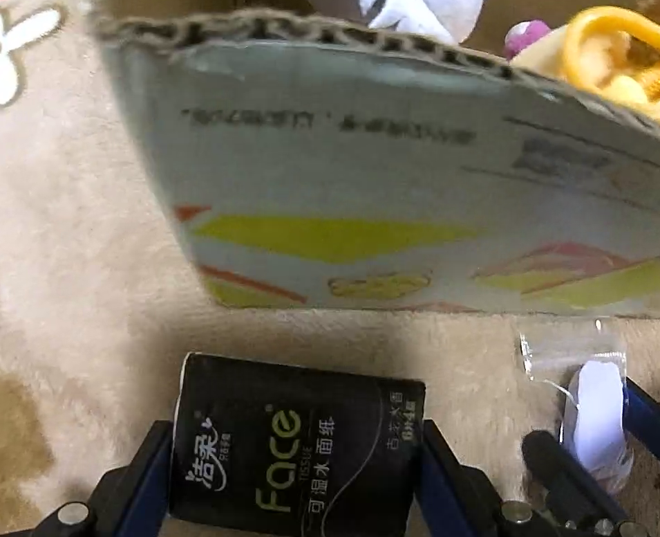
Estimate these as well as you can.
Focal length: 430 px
Quick one: how much further out is the spot at x=95, y=116 than the spot at x=5, y=455? I need it in centimetres. Leave out the unit.

4.7

How far off is the spot at x=454, y=376 from whoever took this picture? I need it in centimetres. Leave out the unit.

14.2

Estimate the camera's range to the spot at x=206, y=323. I need it in centimetres. Leave out the unit.

13.4

Depth ordering question: the spot at x=491, y=314 in front of the spot at x=59, y=410 relative to the camera? Reply YES or NO.

NO

From where this photo was taken, how far away is the spot at x=503, y=370? I need it in centimetres. Leave out the unit.

14.5

